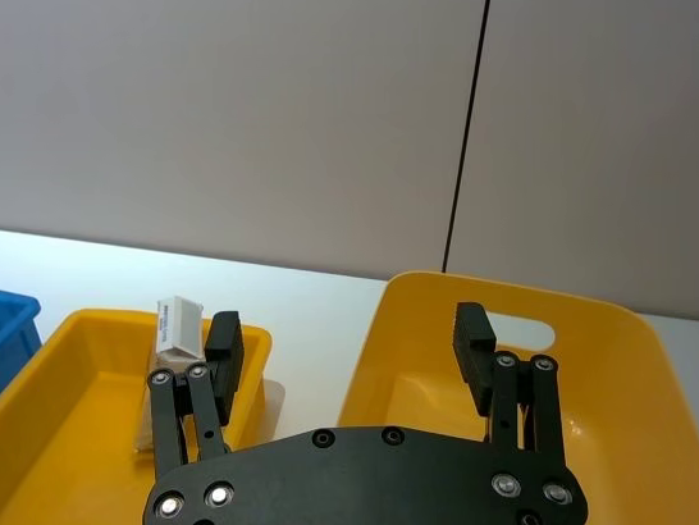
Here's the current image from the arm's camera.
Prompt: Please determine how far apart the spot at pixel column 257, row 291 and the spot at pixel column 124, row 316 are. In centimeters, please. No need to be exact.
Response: 17

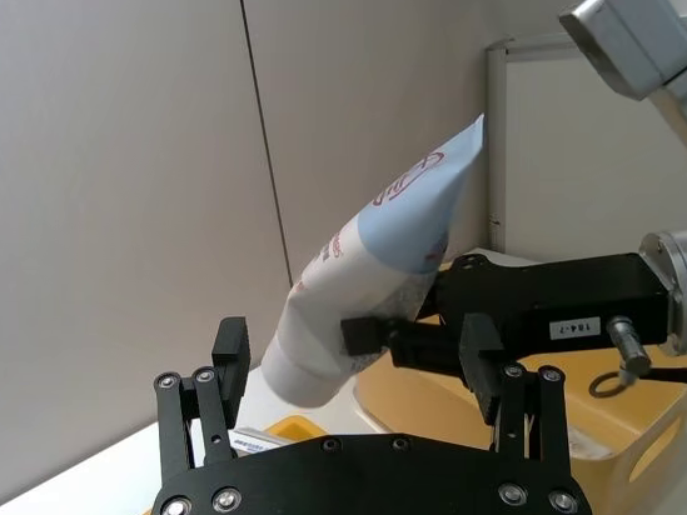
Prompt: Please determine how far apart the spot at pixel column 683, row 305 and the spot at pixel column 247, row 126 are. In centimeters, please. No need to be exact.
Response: 49

